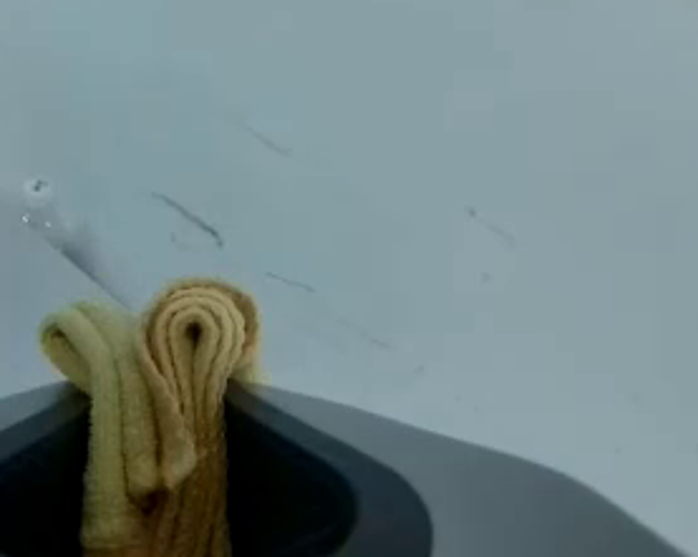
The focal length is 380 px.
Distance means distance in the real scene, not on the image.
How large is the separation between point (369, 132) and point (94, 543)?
264 mm

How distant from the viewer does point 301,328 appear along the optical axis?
34.6 centimetres

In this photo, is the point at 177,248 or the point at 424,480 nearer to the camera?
the point at 424,480

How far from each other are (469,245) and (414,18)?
0.518 ft

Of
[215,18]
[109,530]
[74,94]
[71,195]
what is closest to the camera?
[109,530]

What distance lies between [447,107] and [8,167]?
46.2 centimetres

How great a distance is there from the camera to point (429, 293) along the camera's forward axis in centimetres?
31.6

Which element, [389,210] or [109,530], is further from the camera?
[389,210]

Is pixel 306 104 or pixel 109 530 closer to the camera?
pixel 109 530

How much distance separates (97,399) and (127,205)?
11.47 inches

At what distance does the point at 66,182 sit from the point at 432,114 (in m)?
0.348

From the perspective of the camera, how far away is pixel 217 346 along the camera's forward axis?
100 millimetres

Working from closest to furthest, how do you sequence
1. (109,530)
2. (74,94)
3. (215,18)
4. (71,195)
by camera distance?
(109,530), (215,18), (74,94), (71,195)

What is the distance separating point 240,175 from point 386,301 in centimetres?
15.3

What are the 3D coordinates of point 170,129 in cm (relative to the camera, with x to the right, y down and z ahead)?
(-14.0, -12.2, 27.3)

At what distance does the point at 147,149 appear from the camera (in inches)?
11.16

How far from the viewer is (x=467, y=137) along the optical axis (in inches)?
10.26

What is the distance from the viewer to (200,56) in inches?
9.56

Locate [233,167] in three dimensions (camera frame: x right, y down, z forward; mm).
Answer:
(-87, -87, 284)

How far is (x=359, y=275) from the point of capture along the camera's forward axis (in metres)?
0.316

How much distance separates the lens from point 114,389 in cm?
8.2

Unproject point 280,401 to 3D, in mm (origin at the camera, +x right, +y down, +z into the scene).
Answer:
(-15, 31, 97)

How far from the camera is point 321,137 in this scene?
0.268m
